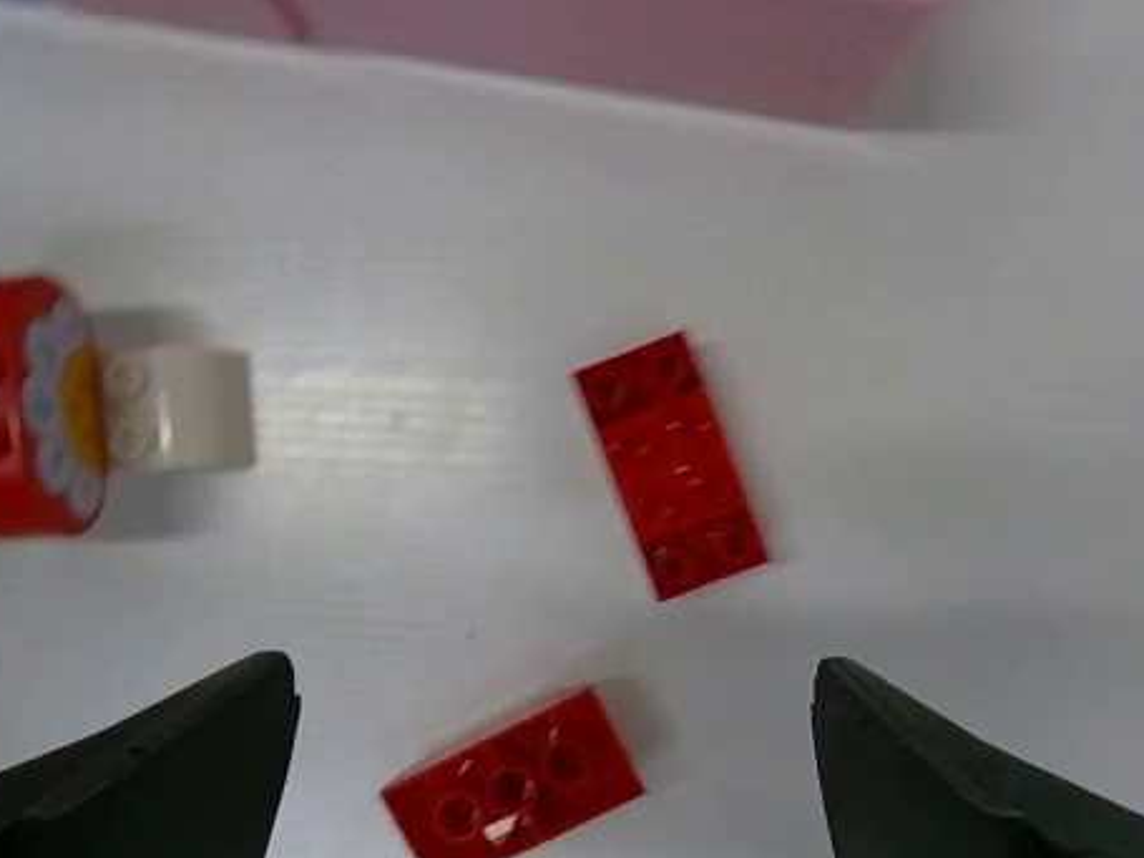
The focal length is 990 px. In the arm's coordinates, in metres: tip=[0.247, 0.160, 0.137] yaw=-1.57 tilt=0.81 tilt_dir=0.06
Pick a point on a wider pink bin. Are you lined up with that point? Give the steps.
Wider pink bin: pixel (793, 36)
Spot straight below the gripper: (600, 591)
Gap right in the picture ≈ 0.044 m
Gap up in the picture ≈ 0.127 m
Picture right, in the arm's axes = (cos(yaw), sin(yaw)) = (cos(-1.57), sin(-1.57)) = (0.001, -1.000)
Picture up, in the arm's axes = (-sin(yaw), cos(yaw)) = (1.000, 0.001)
Move = gap right * picture right + gap up * picture up = 0.044 * (0.001, -1.000) + 0.127 * (1.000, 0.001) = (0.127, -0.044) m
Goal = tip + move = (0.247, 0.160) + (0.127, -0.044) = (0.374, 0.116) m
Length of the move = sqrt(0.127^2 + (-0.044)^2) = 0.134 m
Lined up (within 0.02 m)? 0.134 >= 0.02, so no
